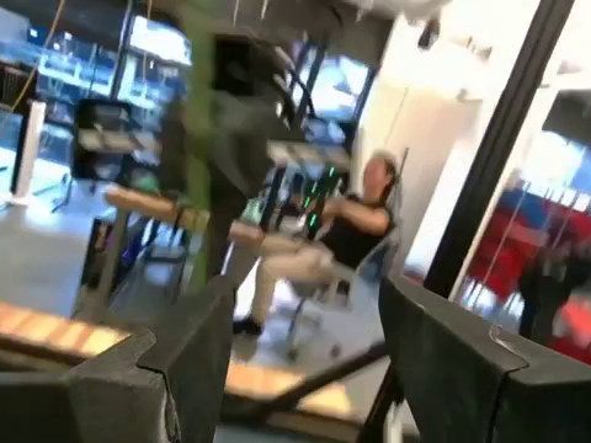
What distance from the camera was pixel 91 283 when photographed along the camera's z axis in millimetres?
2481

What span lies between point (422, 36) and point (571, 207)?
2.37 meters

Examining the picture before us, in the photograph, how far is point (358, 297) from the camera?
13.639 feet

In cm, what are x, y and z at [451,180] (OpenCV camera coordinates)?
(177.4, -47.2, 468.7)

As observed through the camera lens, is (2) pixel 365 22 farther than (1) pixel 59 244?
Yes

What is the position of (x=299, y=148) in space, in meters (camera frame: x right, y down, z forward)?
(0.002, -0.049, 0.268)

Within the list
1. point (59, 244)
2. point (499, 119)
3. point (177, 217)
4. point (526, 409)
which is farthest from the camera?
point (59, 244)

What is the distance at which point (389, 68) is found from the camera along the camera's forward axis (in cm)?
455.8

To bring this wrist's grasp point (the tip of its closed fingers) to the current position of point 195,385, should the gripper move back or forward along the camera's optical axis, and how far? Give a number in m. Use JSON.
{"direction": "back", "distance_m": 0.040}

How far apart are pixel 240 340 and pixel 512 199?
3422 millimetres

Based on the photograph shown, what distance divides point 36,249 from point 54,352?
2700mm

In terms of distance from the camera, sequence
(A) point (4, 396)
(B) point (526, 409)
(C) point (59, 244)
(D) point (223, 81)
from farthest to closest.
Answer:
(C) point (59, 244), (D) point (223, 81), (B) point (526, 409), (A) point (4, 396)

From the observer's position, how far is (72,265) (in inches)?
111.82

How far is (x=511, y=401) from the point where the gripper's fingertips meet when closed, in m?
0.06

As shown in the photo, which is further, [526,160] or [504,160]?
[526,160]

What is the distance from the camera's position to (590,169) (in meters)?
4.14

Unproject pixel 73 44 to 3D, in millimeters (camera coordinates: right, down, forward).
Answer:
(-2373, -1887, 4092)

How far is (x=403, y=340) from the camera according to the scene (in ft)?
0.30

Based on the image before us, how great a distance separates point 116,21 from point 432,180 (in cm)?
394.2

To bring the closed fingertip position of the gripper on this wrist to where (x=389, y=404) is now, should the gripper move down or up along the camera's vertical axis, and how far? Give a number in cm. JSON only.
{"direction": "down", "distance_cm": 29.9}

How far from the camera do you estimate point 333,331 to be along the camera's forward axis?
3.21 meters

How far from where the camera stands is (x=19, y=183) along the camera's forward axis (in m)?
3.58

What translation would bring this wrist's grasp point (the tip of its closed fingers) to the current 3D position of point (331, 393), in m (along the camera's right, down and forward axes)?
(0.073, 0.344, 0.736)

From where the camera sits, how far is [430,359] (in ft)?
0.26

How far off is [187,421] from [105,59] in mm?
4959

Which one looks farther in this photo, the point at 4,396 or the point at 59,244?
the point at 59,244

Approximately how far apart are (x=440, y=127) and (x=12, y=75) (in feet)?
14.36
